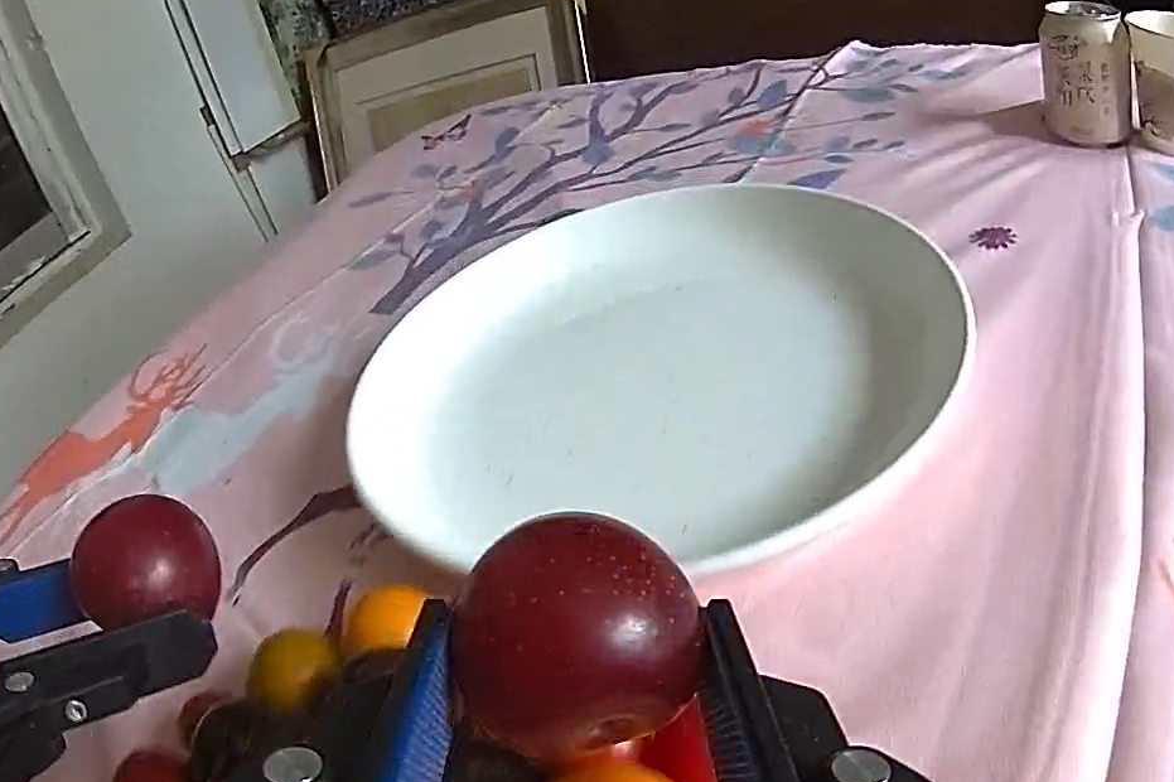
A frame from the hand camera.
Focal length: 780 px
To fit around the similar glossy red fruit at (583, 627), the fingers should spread 0.037 m.
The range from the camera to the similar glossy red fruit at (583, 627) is 0.103 m.
